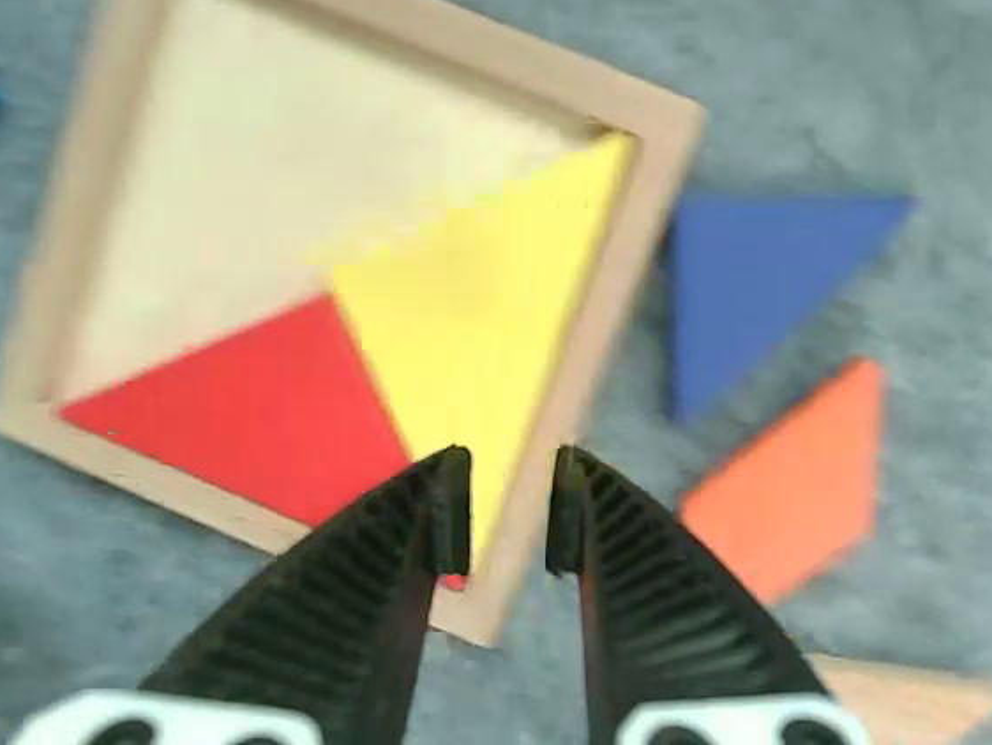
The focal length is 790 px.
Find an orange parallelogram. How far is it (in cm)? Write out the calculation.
Location: (795, 481)
Edges: (768, 427), (858, 543)
Apparent size = √((858 - 768)² + (543 - 427)²) = 147 px
Physical size ≈ 2.9 cm
Distance = focal length · physical size / apparent size = 790 · 2.9 / 147 = 15.6 cm
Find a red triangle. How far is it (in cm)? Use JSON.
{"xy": [248, 412], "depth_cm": 17.0}
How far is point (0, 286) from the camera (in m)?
0.18
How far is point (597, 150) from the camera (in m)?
0.16
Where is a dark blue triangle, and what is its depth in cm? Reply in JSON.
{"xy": [751, 278], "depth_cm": 15.9}
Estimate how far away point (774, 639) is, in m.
0.09
